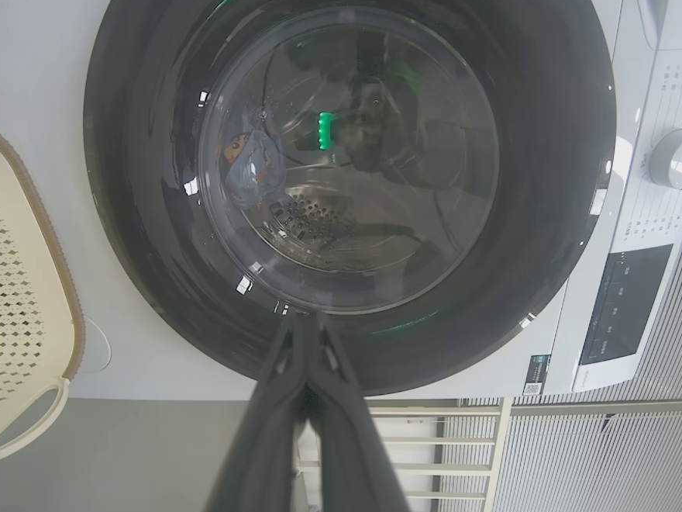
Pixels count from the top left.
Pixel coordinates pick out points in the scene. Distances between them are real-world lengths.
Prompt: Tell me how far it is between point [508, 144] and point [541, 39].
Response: 0.085 m

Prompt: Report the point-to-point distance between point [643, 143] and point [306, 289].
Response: 0.390 m

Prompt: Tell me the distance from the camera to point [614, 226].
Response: 0.432 m

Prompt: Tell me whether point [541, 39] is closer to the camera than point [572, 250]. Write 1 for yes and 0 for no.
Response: 1

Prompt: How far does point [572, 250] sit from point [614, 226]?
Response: 0.106 m

